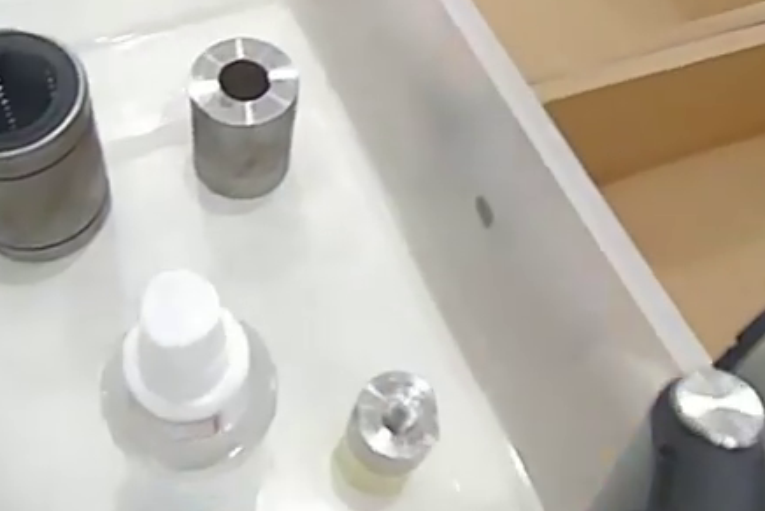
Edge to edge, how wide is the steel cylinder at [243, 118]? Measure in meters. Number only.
0.04

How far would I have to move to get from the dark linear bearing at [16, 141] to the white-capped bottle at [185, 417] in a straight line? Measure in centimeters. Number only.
11

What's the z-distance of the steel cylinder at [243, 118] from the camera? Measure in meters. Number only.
0.28

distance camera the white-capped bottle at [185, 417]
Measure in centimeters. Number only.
18

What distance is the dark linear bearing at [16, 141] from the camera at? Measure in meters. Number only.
0.25

